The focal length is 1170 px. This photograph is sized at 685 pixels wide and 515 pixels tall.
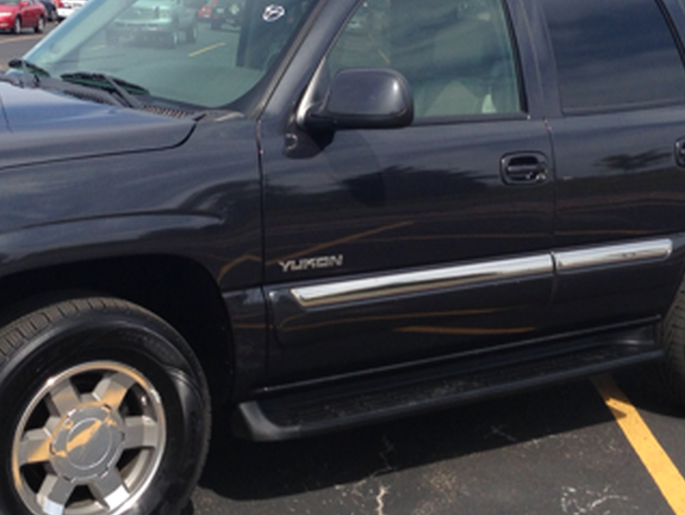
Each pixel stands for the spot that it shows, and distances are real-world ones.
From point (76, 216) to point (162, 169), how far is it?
316 mm

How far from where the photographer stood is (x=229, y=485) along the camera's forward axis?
4208 mm

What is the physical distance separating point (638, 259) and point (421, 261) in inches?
42.7

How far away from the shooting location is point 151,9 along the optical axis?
4.49 m

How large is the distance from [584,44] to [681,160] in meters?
0.62

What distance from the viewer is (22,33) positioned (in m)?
38.4

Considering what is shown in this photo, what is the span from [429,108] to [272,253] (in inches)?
33.4

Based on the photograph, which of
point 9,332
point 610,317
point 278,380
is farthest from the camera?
point 610,317

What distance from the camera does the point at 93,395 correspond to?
343 centimetres

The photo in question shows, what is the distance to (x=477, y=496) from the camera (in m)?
4.25

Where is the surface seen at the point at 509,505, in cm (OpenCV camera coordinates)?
(58, 87, 420)

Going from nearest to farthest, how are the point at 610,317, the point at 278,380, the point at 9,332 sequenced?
the point at 9,332
the point at 278,380
the point at 610,317

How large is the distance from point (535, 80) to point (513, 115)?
0.18m

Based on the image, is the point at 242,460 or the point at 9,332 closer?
the point at 9,332

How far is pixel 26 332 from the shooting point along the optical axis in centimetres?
321

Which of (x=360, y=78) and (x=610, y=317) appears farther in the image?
(x=610, y=317)

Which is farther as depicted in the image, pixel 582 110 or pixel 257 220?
pixel 582 110

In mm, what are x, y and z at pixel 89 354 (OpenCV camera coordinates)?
(-729, 280, 3339)

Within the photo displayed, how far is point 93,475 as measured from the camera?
347 cm

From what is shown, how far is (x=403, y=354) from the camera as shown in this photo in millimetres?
4071

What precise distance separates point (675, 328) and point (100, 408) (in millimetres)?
2573

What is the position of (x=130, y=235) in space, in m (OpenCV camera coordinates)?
(-0.61, -0.06, 3.32)

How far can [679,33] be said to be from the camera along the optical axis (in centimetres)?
488
